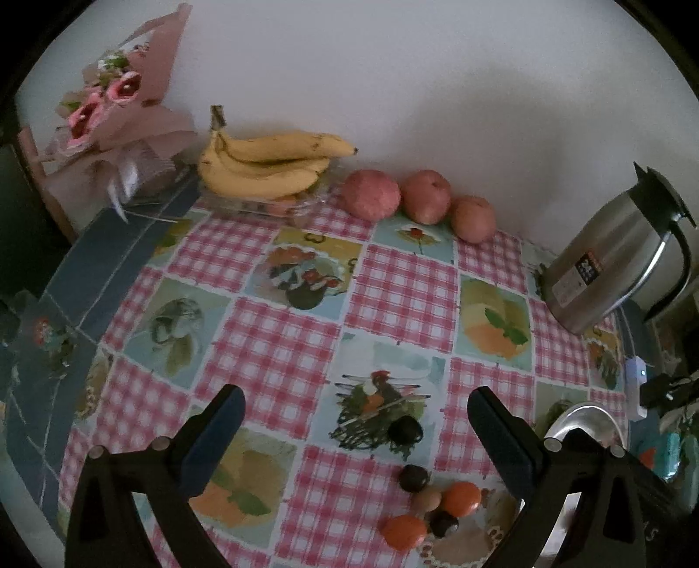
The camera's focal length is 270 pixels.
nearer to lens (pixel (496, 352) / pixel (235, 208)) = pixel (496, 352)
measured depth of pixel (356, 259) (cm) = 32
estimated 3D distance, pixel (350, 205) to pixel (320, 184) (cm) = 5
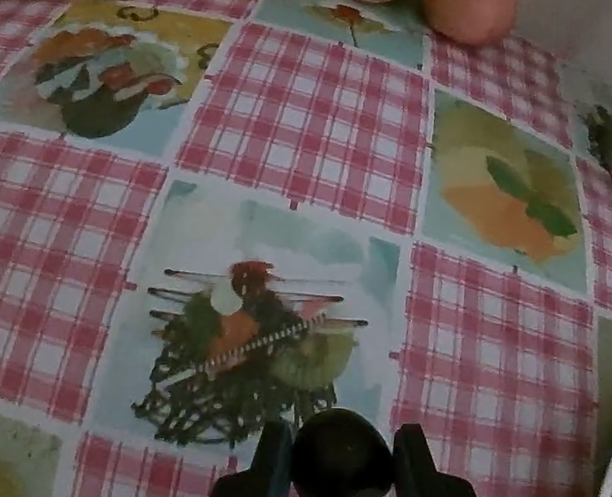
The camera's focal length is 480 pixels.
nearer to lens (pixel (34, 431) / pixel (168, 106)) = pixel (34, 431)
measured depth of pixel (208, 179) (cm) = 22
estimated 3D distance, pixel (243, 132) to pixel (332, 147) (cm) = 5
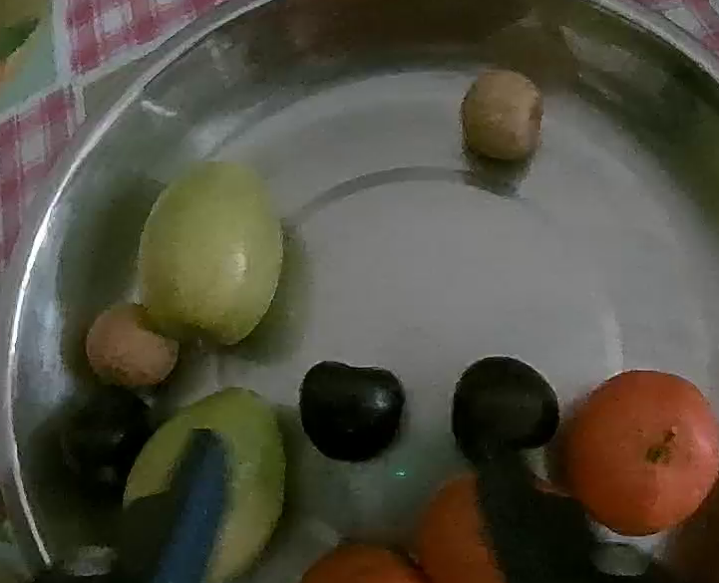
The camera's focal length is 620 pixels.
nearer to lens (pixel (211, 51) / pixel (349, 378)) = pixel (349, 378)
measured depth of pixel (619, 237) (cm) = 17
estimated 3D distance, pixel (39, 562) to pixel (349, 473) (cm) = 9
